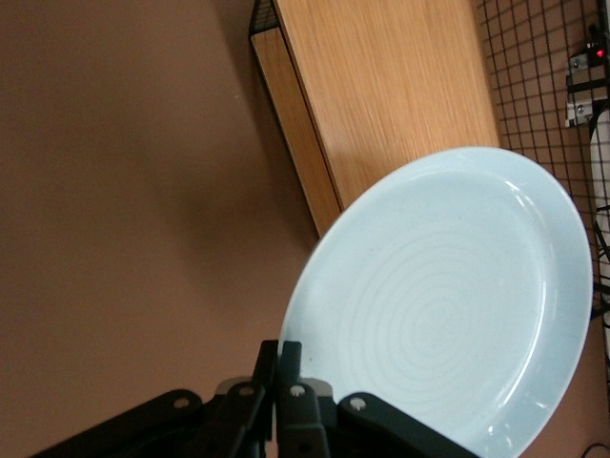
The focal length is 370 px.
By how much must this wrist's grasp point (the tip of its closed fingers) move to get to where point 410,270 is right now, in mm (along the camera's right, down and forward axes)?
(58, -41, 7)

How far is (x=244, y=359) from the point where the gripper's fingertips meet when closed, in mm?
326

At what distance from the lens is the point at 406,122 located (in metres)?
0.292

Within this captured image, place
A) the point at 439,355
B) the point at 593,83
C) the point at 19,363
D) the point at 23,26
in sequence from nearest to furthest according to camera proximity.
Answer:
the point at 439,355, the point at 23,26, the point at 19,363, the point at 593,83

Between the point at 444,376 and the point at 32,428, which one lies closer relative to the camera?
the point at 444,376

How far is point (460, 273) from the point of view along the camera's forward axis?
0.181 metres

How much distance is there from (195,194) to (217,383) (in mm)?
238

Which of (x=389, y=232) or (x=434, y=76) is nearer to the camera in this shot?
(x=389, y=232)

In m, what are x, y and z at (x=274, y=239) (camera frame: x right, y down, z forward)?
(-0.040, 0.010, 0.447)

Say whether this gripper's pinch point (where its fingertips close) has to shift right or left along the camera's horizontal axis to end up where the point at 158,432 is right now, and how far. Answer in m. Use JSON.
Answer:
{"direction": "left", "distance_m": 0.029}

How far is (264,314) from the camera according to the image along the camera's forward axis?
46.1cm

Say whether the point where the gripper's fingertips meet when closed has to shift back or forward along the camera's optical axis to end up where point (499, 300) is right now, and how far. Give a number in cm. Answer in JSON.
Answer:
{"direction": "forward", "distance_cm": 3.2}

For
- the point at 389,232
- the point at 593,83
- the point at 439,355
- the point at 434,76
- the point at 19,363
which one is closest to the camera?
the point at 389,232

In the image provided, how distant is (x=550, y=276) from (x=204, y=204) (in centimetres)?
34.0

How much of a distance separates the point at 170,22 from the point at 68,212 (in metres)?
0.228

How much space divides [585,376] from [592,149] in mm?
369

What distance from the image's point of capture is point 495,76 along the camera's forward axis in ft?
1.547

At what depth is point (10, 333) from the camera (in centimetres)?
39.9

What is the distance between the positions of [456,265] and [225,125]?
0.316 metres

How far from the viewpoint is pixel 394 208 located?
0.518ft

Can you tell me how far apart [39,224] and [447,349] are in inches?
16.23

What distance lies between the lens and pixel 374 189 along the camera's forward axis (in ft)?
0.482

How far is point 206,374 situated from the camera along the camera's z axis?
0.458 m

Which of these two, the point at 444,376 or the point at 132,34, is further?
the point at 132,34

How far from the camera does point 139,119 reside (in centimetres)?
39.3

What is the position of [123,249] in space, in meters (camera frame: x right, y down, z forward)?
(-0.206, 0.021, 0.410)

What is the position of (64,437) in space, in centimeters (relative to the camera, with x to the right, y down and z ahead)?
(-28.7, 24.5, 43.2)
